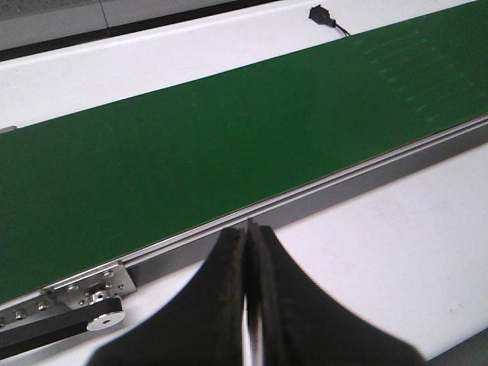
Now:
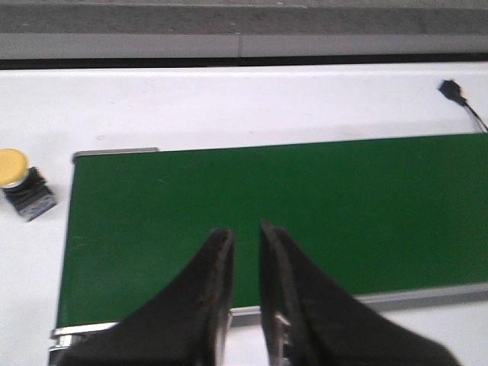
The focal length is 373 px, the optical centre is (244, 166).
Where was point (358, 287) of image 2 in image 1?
[249, 200]
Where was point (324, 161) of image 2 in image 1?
[199, 97]
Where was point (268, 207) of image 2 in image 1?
[148, 151]
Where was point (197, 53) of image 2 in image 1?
[59, 33]
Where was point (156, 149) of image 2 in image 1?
[14, 127]
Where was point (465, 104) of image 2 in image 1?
[335, 24]
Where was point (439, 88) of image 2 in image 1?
[309, 16]
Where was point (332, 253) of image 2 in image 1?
[220, 177]
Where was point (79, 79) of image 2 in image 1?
out of view
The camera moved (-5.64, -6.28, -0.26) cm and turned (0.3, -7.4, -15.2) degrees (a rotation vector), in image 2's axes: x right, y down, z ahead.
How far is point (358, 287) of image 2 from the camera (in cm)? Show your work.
Same point in image 1: (249, 200)
Lens distortion: small
With the camera's turn undone = (249, 200) rotated by (-0.3, 7.4, 15.2) degrees = (287, 209)
Shift in y = 209 - 287 = -78 px
Pixels from centre = 209 - 166 = 43 px
Depth = (focal length * move down - pixels from centre * move ahead) / shift = (373 * (-6.28) - 43 * (-0.26)) / (-78) = (-2342.44 - (-11.18)) / (-78) = -2331.26 / (-78) = 29.9 cm
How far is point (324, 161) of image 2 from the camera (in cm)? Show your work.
Same point in image 1: (199, 97)
Lens distortion: small
With the camera's turn undone = (199, 97) rotated by (-0.3, 7.4, 15.2) degrees = (266, 96)
Shift in y = 96 - 161 = -65 px
Pixels from centre = 96 - 166 = -70 px
Depth = (focal length * move down - pixels from centre * move ahead) / shift = (373 * (-6.28) - (-70) * (-0.26)) / (-65) = (-2342.44 - 18.2) / (-65) = -2360.64 / (-65) = 36.3 cm
